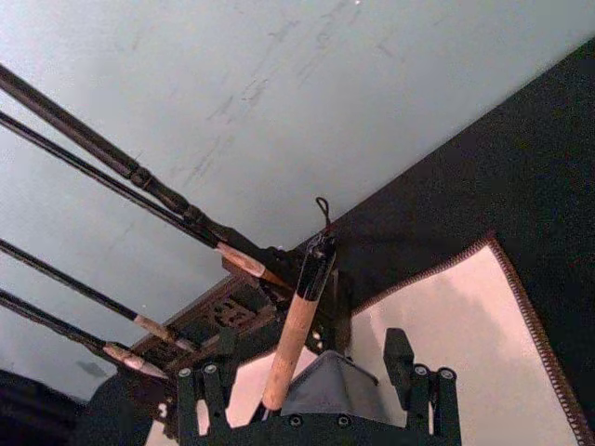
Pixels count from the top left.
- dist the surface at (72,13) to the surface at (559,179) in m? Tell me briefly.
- ~0.411m
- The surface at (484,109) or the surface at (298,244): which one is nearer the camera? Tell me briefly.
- The surface at (484,109) is closer.
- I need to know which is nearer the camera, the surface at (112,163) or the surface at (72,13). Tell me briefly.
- Going with the surface at (112,163).
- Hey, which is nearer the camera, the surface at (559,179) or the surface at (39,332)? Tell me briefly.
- The surface at (559,179) is closer to the camera.
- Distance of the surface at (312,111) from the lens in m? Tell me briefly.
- Estimated at 0.361m.
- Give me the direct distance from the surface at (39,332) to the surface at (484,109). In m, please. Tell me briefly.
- Roughly 0.851m.
